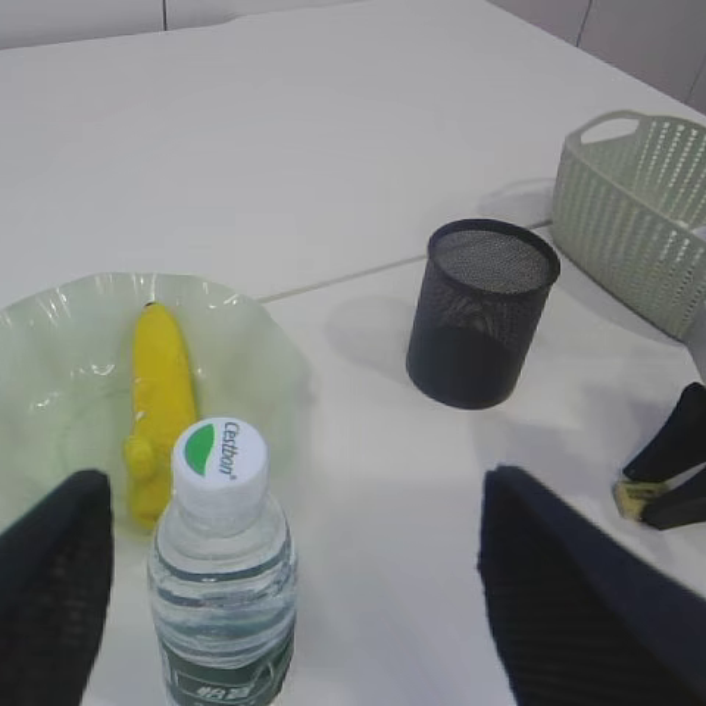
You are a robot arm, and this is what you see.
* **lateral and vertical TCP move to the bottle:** left 1.0in, down 3.8in
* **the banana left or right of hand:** left
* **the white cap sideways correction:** left 0.9in
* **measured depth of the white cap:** 9.4in
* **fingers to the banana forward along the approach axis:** 11.7in
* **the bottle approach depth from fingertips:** 4.2in
